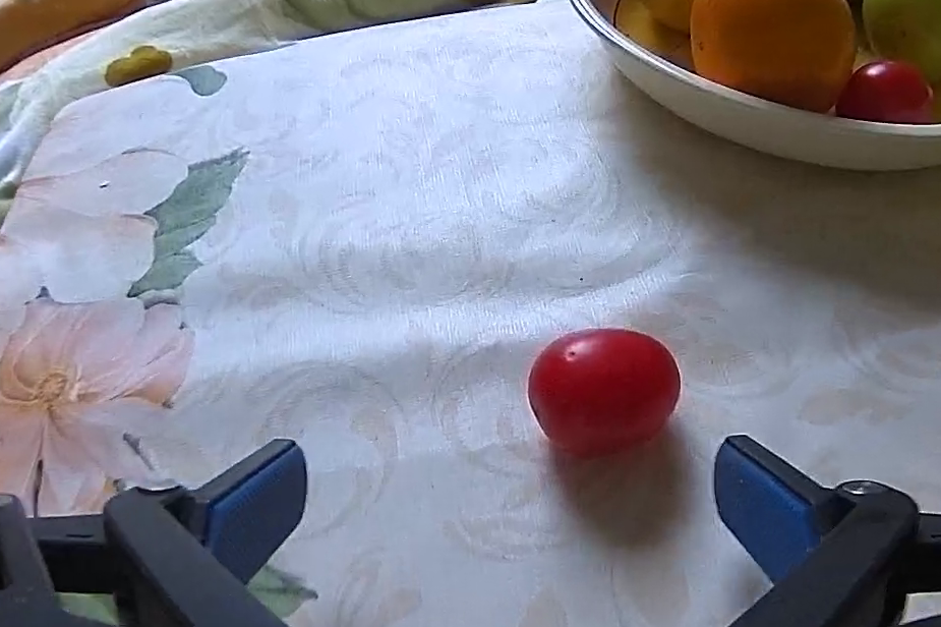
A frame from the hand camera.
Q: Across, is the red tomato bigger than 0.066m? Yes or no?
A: No.
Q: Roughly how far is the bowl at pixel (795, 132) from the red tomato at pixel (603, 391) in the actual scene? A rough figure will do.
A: 0.10m.
